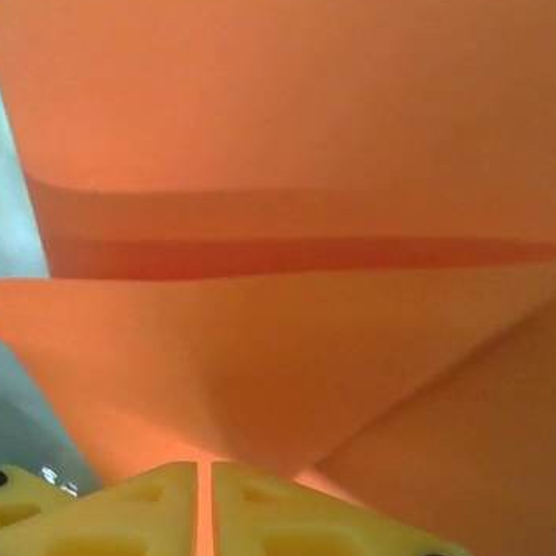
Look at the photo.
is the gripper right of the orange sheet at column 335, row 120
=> no
